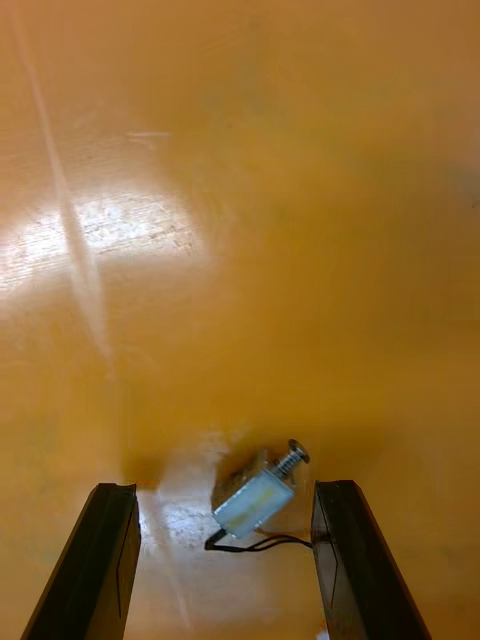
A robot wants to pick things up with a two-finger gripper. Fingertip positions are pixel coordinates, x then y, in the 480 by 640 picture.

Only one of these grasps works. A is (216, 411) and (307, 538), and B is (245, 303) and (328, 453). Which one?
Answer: A

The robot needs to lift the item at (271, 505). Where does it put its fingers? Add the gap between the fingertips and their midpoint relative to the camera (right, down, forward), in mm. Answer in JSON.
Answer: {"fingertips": [[217, 435], [305, 515]], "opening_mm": 34, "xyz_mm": [9, 45, 105]}

